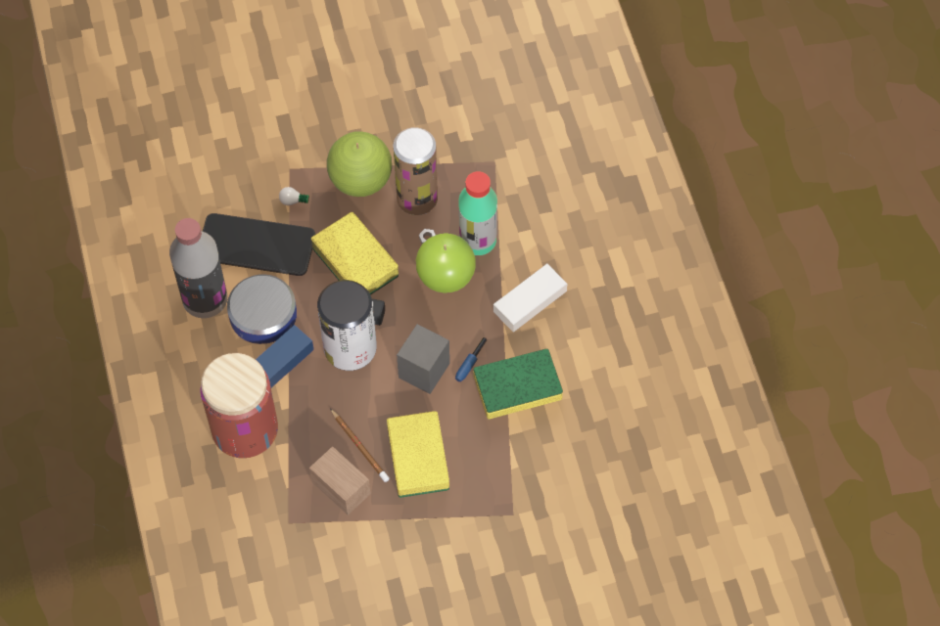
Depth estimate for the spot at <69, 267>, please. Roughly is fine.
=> approximately 3.6 meters
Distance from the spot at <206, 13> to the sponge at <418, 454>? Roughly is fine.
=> approximately 0.7 meters
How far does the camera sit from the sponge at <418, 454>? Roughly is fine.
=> approximately 2.4 meters
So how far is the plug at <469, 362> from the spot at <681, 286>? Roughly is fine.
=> approximately 0.3 meters
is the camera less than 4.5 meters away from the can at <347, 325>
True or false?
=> true
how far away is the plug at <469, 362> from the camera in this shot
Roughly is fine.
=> approximately 2.5 meters
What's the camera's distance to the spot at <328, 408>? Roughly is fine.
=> approximately 2.5 meters
